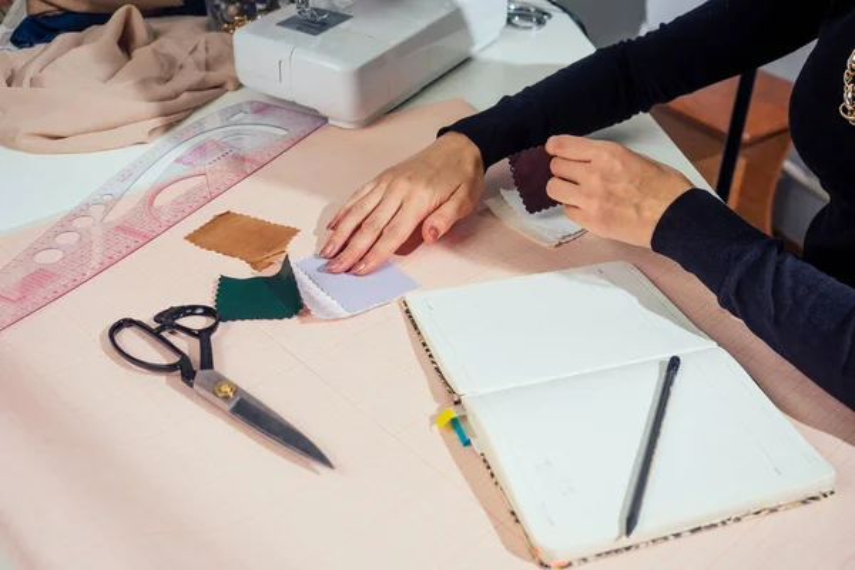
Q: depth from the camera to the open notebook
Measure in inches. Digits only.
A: 39.6
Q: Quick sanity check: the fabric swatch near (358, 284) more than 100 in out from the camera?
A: No.
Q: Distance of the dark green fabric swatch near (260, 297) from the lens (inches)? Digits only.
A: 45.2
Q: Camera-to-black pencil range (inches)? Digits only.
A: 38.2
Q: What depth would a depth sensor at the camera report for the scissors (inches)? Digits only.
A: 41.0
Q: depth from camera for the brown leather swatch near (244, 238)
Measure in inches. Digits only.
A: 48.5
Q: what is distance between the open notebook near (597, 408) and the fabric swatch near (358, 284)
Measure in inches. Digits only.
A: 10.4
